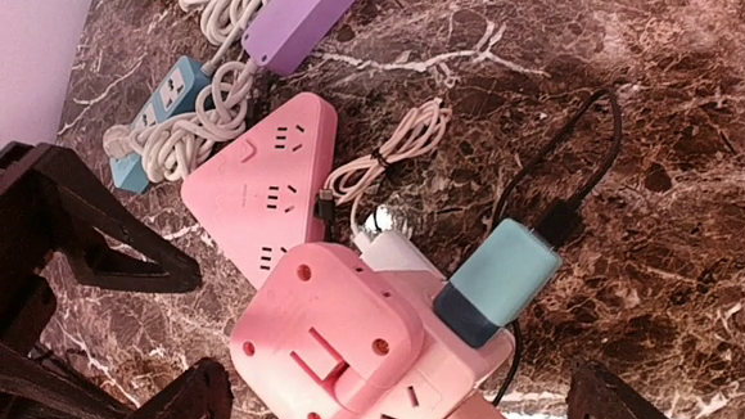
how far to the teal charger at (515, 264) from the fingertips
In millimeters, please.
72 mm.

